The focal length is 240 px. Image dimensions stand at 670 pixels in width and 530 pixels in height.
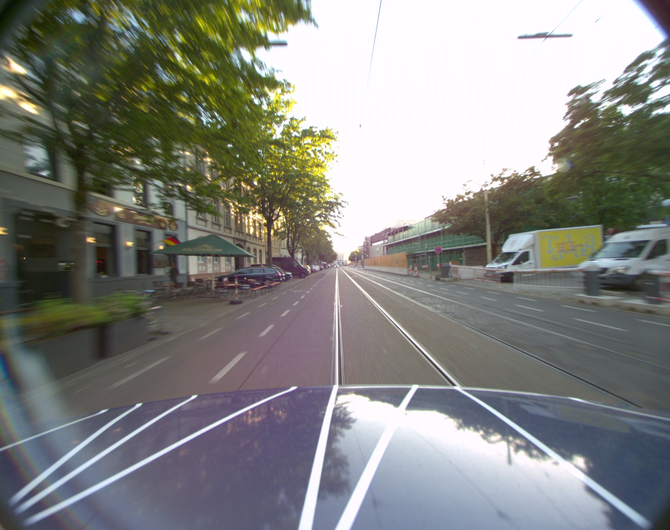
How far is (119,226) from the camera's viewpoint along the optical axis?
37.7 ft

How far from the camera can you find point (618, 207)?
19159 millimetres

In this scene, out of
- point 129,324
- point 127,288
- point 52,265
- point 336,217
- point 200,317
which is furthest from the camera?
point 336,217

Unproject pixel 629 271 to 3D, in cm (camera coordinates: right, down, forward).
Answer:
(1185, 14, 952)

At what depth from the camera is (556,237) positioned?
15186 mm

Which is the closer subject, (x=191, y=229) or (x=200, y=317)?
(x=200, y=317)

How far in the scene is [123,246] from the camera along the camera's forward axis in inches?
460

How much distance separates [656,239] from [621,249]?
161cm

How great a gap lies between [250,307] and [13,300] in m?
7.31

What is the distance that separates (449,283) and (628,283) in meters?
8.99

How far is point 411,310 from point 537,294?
787cm

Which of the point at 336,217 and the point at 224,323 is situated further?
the point at 336,217

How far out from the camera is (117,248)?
37.2ft

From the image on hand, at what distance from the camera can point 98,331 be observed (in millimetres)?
3839

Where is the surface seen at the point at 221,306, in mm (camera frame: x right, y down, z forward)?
(-4938, 1673, 10122)

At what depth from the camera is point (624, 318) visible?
22.1 feet

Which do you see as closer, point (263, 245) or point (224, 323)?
point (224, 323)

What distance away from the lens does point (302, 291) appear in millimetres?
15076

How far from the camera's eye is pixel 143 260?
13.4 meters

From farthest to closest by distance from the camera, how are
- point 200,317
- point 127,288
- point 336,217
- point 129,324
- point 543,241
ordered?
point 336,217 > point 543,241 > point 127,288 > point 200,317 > point 129,324

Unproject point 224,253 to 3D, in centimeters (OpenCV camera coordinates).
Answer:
(-512, -64, 1079)

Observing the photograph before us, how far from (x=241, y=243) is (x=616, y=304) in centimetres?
2705

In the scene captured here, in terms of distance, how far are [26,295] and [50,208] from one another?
3.22 metres
